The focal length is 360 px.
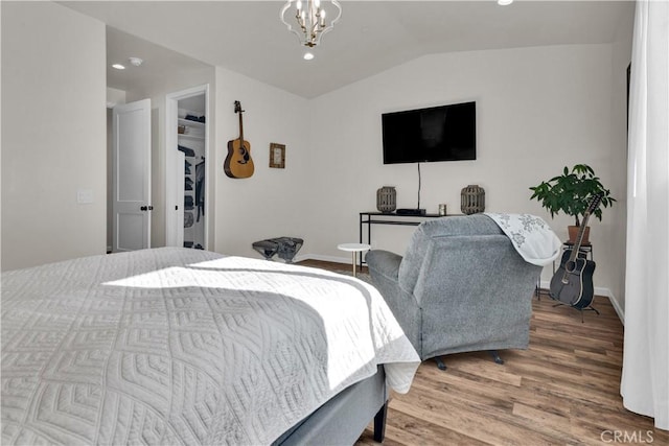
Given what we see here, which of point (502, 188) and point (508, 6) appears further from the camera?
point (502, 188)

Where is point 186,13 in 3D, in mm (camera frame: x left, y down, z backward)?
(1268, -1801, -3074)

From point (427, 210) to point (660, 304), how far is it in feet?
10.8

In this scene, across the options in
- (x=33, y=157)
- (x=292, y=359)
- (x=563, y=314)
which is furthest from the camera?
(x=563, y=314)

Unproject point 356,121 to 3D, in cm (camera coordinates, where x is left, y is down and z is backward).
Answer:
(-33, -148, -522)

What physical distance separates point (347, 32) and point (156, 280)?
3.48m

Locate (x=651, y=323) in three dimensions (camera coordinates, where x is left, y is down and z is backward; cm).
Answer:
(-139, 44, -157)

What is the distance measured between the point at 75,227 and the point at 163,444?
302cm

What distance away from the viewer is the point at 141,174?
4012 mm

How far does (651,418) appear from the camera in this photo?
164cm

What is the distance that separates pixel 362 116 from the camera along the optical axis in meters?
5.18

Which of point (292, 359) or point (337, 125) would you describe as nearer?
point (292, 359)

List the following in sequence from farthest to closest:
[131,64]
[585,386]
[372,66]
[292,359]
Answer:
[372,66]
[131,64]
[585,386]
[292,359]

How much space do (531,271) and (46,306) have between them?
2.16m

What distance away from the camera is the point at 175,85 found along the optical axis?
427cm

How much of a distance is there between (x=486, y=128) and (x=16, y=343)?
4.59 metres

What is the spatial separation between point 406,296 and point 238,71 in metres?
3.47

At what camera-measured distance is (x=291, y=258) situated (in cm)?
443

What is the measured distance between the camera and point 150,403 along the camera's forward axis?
58 cm

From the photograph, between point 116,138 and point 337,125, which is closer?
point 116,138

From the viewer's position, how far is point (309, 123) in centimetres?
561

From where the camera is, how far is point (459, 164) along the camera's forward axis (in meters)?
4.51

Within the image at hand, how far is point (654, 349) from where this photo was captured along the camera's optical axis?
1544mm
